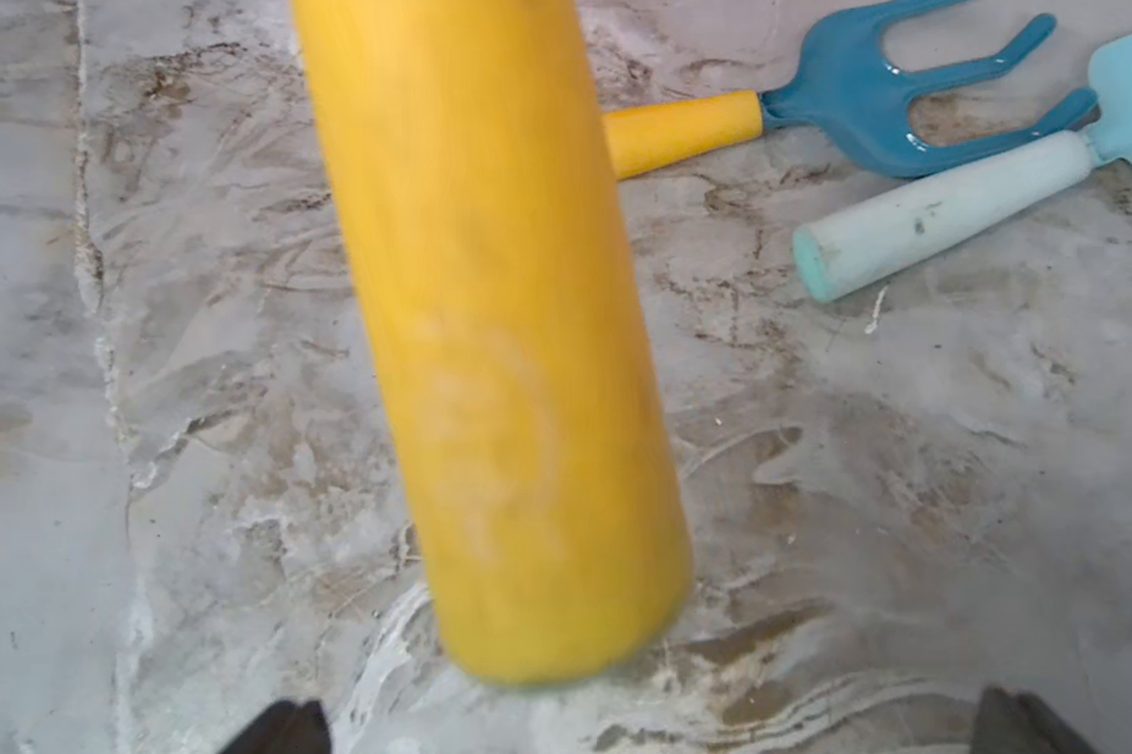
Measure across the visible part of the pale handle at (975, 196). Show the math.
Actual size: about 10.7 cm
Edges: (799, 270), (1089, 149)
Apparent size = sqrt((1089 - 799)^2 + (270 - 149)^2) = 314 px
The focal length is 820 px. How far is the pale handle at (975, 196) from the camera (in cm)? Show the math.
Depth = focal length * actual size / apparent size = 820 * 10.7 / 314 = 27.9 cm
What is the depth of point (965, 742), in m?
0.231
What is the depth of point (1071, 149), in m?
0.277
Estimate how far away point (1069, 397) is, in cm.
26.5
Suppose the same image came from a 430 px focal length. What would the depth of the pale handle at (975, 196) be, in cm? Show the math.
Depth = focal length * actual size / apparent size = 430 * 10.7 / 314 = 14.7 cm
